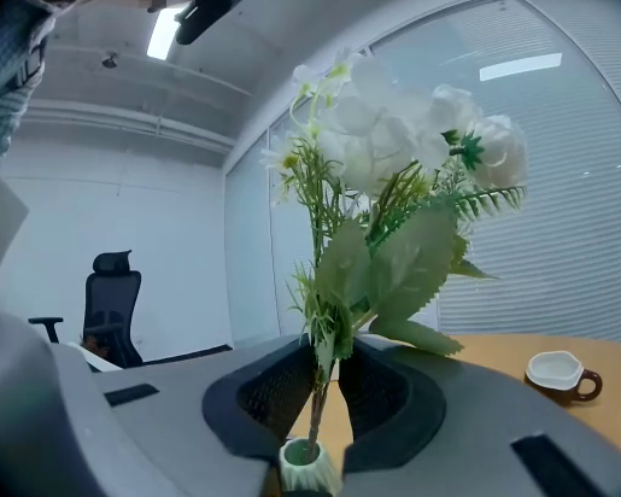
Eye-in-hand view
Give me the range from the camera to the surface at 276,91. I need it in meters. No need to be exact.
Roughly 1.48 meters from the viewpoint.

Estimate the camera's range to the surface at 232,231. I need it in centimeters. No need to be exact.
About 199 centimeters.

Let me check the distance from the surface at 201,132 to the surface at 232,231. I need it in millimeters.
Roughly 1280 millimeters in a straight line.

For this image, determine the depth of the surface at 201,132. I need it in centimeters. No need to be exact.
About 183 centimeters from the camera.

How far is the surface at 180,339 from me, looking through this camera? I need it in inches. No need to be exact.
69 inches from the camera.

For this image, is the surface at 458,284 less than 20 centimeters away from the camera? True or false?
false

